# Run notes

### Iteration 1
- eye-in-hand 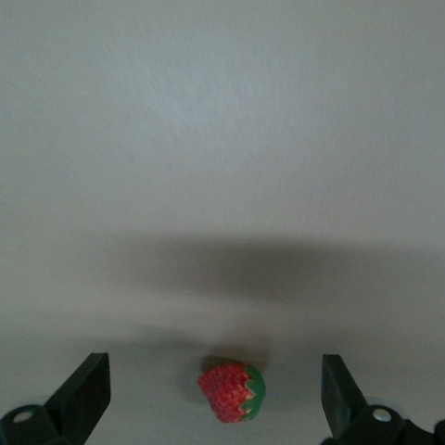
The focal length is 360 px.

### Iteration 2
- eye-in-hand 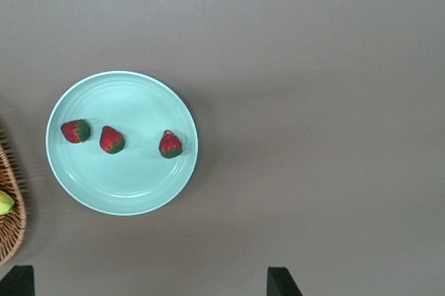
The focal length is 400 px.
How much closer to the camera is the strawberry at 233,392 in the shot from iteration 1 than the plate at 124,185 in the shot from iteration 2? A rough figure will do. 14 in
